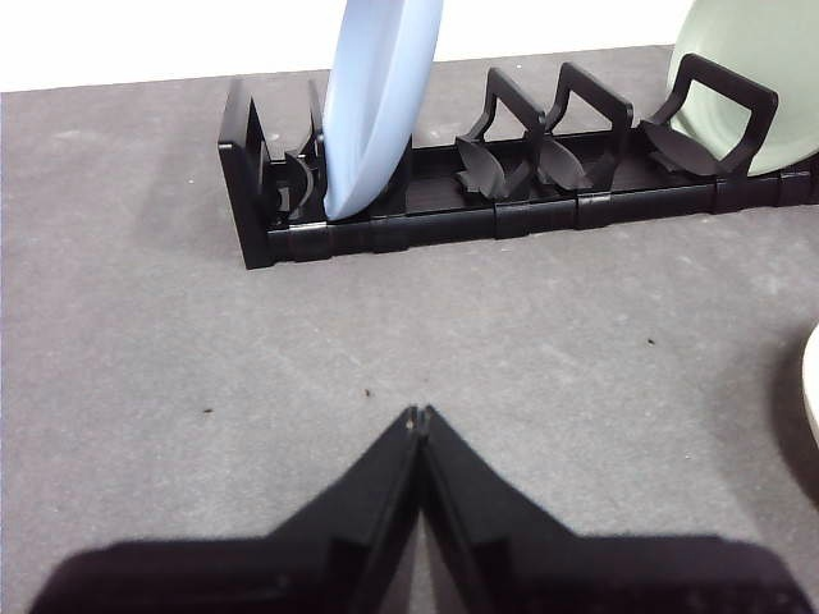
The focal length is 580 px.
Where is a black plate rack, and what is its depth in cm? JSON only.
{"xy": [470, 188], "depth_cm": 41.0}
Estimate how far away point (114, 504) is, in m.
0.229
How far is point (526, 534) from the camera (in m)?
0.078
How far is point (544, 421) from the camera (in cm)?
26.0
